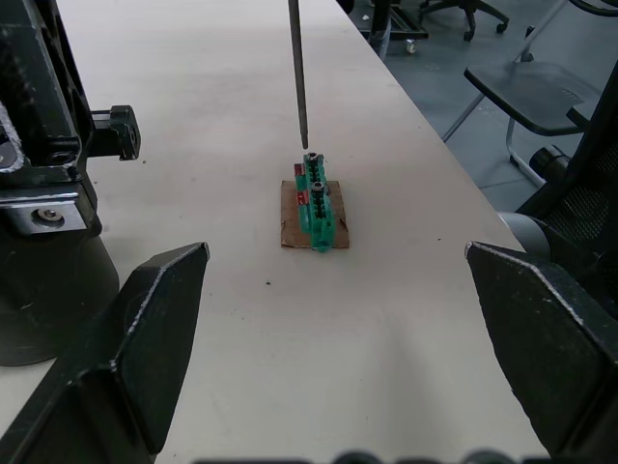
closer to camera: the small green-and-brown block at [314, 205] or the spot at pixel [547, 81]?
A. the spot at pixel [547, 81]
B. the small green-and-brown block at [314, 205]
B
Find the depth of the spot at pixel [27, 355].
A. 0.05 m
B. 0.02 m
C. 0.11 m
D. 0.24 m
C
In terms of distance from the camera, by what margin does the spot at pixel [318, 166] exceed the spot at pixel [544, 442]?
A. 0.10 m
B. 0.21 m
A
